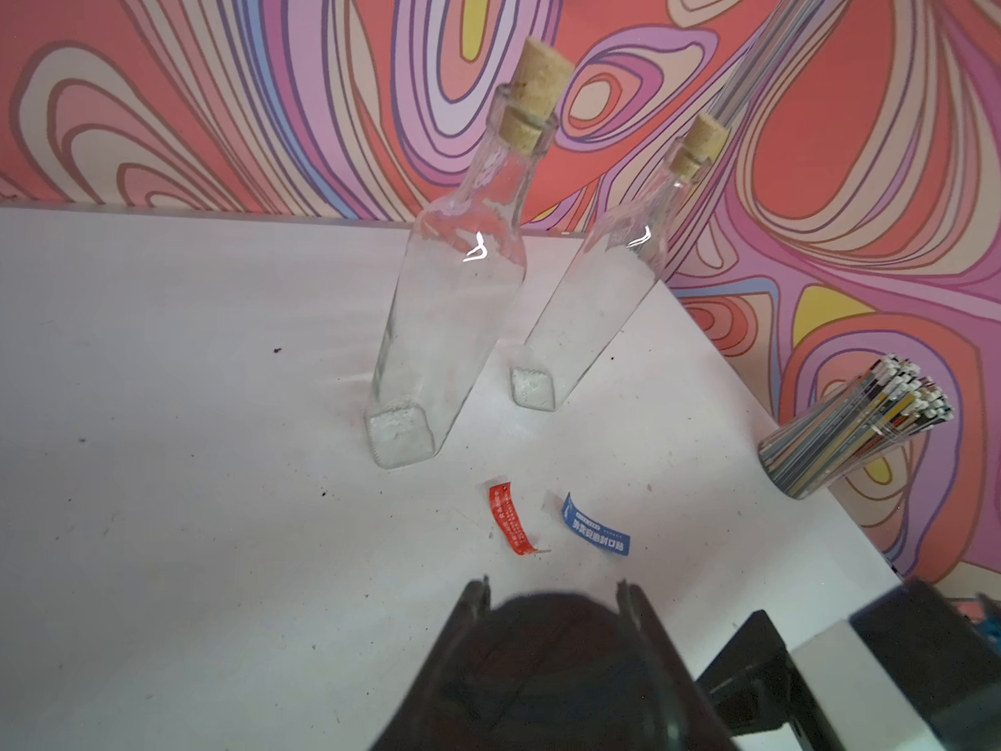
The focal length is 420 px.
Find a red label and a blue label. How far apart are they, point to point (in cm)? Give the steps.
Red label: pixel (505, 514), depth: about 34.9 cm
Blue label: pixel (605, 538), depth: about 37.6 cm
Difference in the image plane: about 9.1 cm
Depth difference = 37.6 - 34.9 = 2.7 cm
Total distance = sqrt(difference in the image plane^2 + depth difference^2) = sqrt(9.1^2 + 2.7^2) = 9.5 cm
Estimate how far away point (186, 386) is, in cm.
30.0
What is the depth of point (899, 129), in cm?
55.1
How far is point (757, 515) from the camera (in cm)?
49.4
